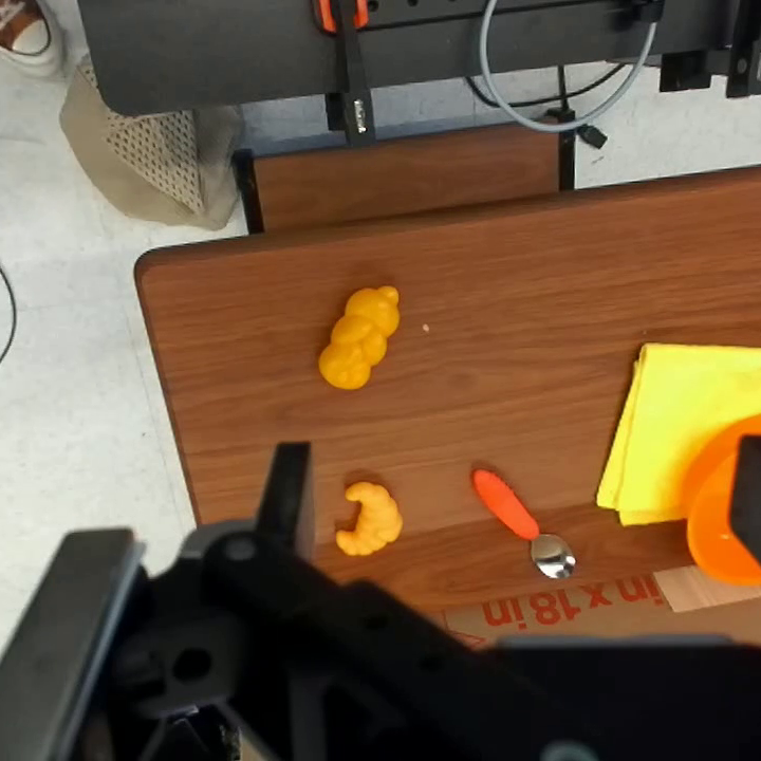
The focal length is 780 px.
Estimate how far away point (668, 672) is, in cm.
9.2
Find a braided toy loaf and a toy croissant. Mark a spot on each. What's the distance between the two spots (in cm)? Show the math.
Braided toy loaf: at (359, 337), depth ≈ 54.2 cm
Toy croissant: at (383, 520), depth ≈ 62.7 cm
Gap across the image ≈ 14.4 cm
Depth gap = 62.7 − 54.2 = 8.5 cm
Straight-line distance = √(gap across the image² + depth gap²) = √(14.4² + 8.5²) = 16.7 cm
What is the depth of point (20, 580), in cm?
155.0
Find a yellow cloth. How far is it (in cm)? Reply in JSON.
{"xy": [695, 423], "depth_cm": 64.1}
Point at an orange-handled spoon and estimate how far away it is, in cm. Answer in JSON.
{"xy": [516, 516], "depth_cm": 65.1}
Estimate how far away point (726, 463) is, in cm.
64.6
